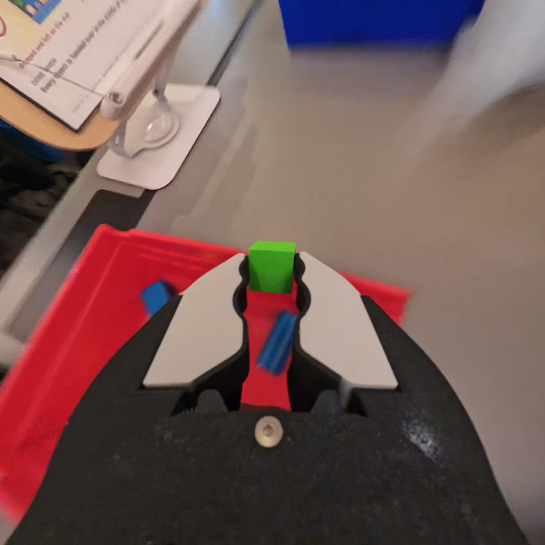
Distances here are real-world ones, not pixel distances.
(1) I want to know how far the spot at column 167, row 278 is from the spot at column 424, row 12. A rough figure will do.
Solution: 51 cm
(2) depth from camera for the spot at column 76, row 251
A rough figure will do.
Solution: 36 cm
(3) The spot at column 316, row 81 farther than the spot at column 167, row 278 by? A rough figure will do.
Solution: 8 cm
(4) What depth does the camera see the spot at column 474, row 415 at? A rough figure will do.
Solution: 21 cm
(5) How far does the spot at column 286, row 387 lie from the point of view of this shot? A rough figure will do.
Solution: 24 cm
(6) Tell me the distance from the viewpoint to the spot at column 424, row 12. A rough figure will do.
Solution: 32 cm
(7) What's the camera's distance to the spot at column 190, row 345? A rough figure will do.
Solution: 7 cm
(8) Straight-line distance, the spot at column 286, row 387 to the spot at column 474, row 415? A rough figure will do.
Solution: 17 cm
